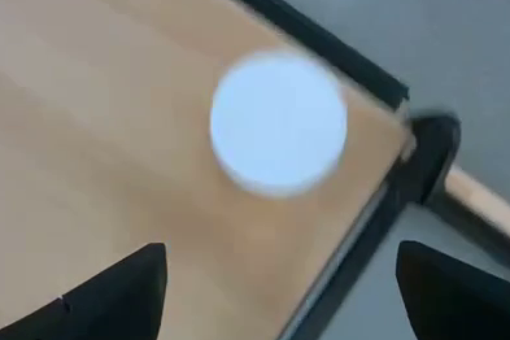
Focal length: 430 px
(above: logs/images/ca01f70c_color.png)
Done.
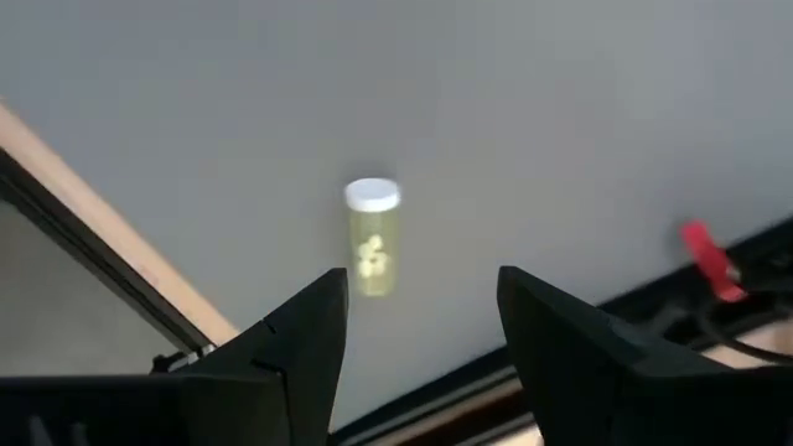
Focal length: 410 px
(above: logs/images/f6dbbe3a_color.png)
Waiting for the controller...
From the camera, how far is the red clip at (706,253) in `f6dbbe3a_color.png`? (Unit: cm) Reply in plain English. Estimated at 23.6 cm.
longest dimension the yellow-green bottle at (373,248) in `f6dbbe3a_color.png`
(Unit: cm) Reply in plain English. It comes to about 6.7 cm.
